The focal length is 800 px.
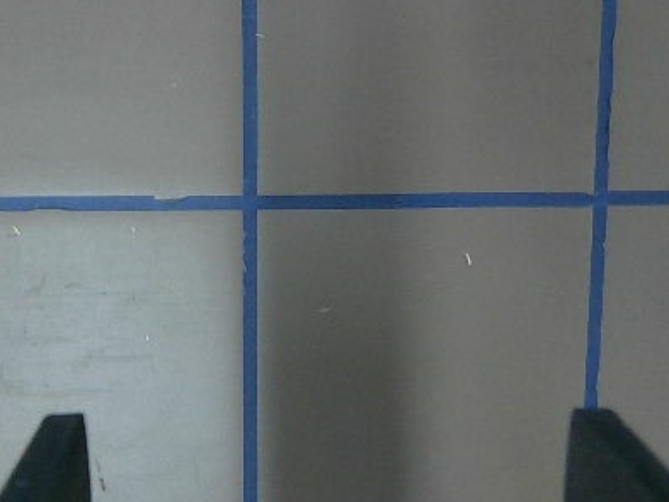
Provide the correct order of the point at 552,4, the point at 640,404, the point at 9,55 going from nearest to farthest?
the point at 9,55 < the point at 552,4 < the point at 640,404

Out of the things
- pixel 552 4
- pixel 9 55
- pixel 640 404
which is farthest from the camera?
pixel 640 404

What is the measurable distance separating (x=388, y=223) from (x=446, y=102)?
0.291 ft

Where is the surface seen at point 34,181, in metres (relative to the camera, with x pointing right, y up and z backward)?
(-0.195, 0.045, -0.504)

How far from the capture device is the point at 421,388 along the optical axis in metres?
0.556

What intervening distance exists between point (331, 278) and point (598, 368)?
0.199 m

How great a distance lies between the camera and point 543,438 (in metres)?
0.573

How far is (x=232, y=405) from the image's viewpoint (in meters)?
0.540

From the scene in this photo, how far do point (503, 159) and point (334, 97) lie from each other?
0.121 m

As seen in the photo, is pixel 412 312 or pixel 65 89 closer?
pixel 65 89

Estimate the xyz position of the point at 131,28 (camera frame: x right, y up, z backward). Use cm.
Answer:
(-13.0, 14.3, -50.0)

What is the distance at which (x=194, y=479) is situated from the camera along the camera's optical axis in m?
0.542

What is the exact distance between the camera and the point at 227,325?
1.747ft

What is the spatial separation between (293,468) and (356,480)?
0.147ft

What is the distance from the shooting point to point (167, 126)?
51.1 centimetres

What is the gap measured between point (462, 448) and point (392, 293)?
12.1 cm

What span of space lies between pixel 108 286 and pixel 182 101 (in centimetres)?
13.2

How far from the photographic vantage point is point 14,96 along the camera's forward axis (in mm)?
495

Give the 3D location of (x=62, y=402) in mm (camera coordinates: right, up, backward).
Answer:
(-183, -102, -524)

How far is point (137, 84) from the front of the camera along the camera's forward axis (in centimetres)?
50.5

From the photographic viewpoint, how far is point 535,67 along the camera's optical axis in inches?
21.25

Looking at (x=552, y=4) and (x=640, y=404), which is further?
(x=640, y=404)

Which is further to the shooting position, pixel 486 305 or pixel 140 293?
pixel 486 305
